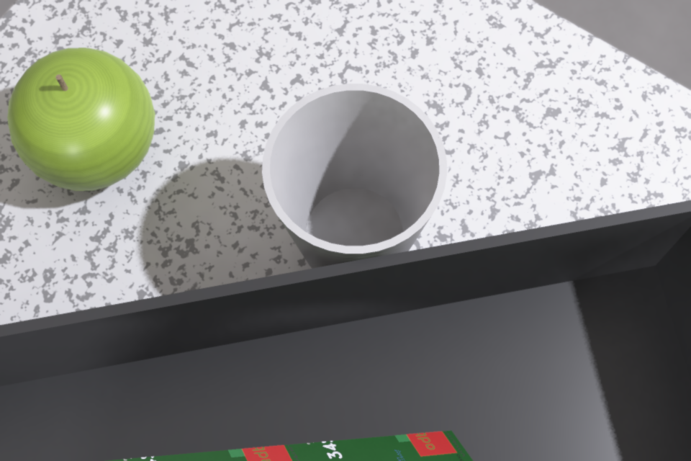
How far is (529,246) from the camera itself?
401 mm

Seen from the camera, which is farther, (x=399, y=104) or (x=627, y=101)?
(x=627, y=101)

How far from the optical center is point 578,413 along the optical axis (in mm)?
443

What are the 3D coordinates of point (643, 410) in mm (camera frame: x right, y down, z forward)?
(129, 78, 443)

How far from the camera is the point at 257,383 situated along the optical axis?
44.8 centimetres

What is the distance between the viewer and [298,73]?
0.504 meters

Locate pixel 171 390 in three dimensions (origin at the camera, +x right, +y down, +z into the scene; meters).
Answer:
(-0.076, 0.070, 0.448)

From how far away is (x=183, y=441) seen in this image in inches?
17.33

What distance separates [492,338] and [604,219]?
0.086 metres

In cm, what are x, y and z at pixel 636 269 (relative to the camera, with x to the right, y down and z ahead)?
(13.2, 1.8, 46.5)

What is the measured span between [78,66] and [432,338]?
19.5 centimetres

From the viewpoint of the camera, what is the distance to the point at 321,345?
0.454m

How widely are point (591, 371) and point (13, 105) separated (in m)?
0.277

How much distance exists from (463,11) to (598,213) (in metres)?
0.124

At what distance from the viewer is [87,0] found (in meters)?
0.519

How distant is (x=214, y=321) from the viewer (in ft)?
1.368

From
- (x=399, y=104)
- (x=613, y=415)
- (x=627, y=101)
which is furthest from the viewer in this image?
(x=627, y=101)

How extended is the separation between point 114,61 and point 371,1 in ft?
0.456

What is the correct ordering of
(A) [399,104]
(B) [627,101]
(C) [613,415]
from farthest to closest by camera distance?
1. (B) [627,101]
2. (C) [613,415]
3. (A) [399,104]

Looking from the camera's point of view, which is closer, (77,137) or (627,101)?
(77,137)

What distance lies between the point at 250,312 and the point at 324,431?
66 mm

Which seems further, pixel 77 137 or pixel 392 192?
pixel 392 192

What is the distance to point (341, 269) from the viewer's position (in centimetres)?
39.0
